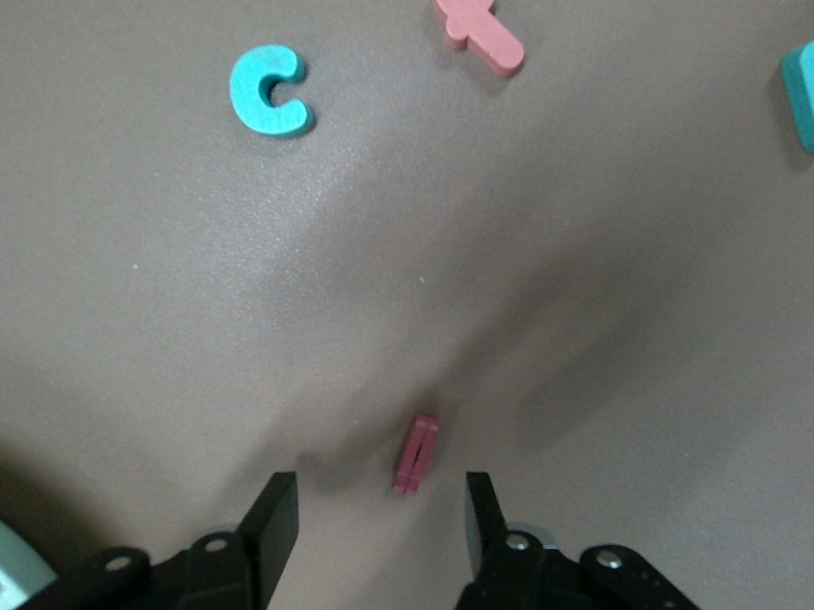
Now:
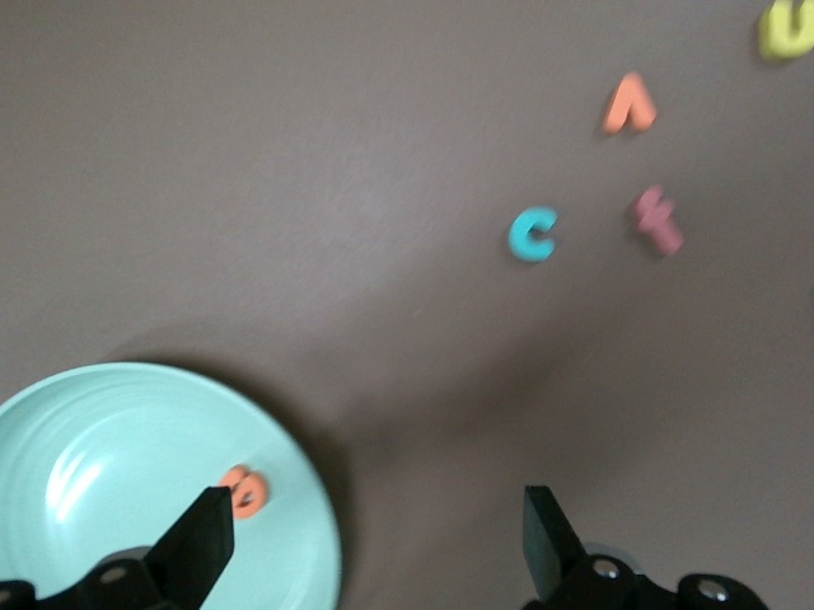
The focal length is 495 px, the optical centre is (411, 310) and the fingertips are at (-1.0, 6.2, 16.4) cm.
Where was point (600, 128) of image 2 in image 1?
out of view
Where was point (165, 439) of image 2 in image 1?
out of view
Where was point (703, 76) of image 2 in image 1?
out of view
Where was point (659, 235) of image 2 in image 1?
[484, 45]
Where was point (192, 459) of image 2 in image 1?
out of view
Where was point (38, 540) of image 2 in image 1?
out of view
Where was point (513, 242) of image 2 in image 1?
[241, 109]
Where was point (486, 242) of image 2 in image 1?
[198, 118]
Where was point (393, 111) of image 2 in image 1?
out of view
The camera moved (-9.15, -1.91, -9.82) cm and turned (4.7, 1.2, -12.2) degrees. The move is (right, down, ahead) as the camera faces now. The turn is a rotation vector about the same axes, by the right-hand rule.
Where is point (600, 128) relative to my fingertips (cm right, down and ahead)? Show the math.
In image 1: out of view, so can't triangulate
Estimated depth ≈ 24.7 cm
Right of the camera ≈ 9.6 cm
Down from the camera ≈ -9.2 cm
Offset = (right, down, depth) − fingertips = (9.6, -9.2, 24.7) − (-1.0, 6.2, 16.4) = (10.6, -15.4, 8.3) cm
Would closing now pinch that exact spot? no
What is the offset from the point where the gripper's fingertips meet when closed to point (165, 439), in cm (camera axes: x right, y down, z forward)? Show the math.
In image 1: out of view, so can't triangulate
Estimated depth ≈ 25.6 cm
Right of the camera = (x − centre x) × depth / focal length = (165 − 411) × 25.6 / 495 = -12.7 cm
Down from the camera = (y − centre y) × depth / focal length = (439 − 310) × 25.6 / 495 = 6.7 cm
Offset = (right, down, depth) − fingertips = (-12.7, 6.7, 25.6) − (-1.0, 6.2, 16.4) = (-11.7, 0.5, 9.2) cm
Would closing now pinch that exact spot? no
